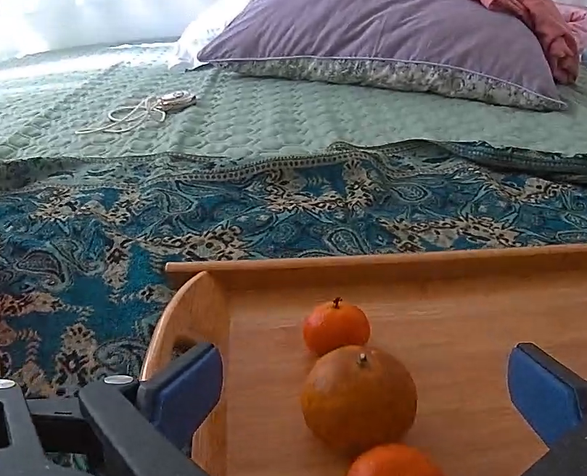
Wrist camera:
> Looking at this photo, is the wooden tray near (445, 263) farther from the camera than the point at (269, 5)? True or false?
False
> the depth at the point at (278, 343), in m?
0.310 m.
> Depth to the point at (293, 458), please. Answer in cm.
About 23.6 cm.
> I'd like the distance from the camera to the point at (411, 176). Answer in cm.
It's 54.9 cm away.
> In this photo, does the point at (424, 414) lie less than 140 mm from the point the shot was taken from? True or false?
False
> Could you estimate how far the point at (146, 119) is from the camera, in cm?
About 76.8 cm from the camera.
